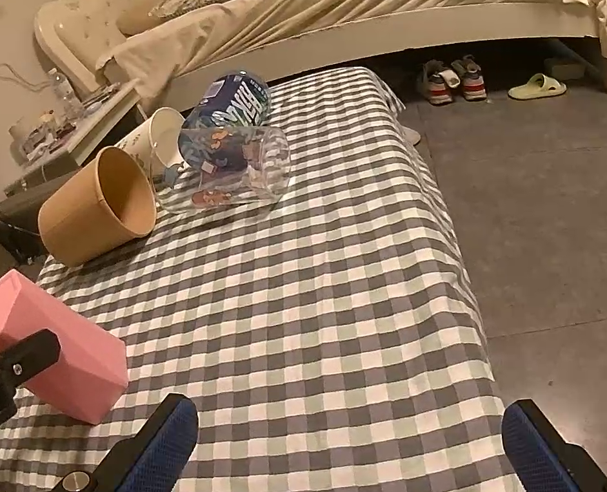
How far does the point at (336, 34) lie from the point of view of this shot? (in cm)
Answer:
119.3 centimetres
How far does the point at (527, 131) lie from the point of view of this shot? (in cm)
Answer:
108.7 centimetres
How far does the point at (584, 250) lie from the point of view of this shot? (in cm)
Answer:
72.6 centimetres
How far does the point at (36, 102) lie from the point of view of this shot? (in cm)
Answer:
122.0 centimetres
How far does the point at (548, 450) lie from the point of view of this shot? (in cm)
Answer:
7.0 centimetres
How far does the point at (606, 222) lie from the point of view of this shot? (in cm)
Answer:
75.5 centimetres
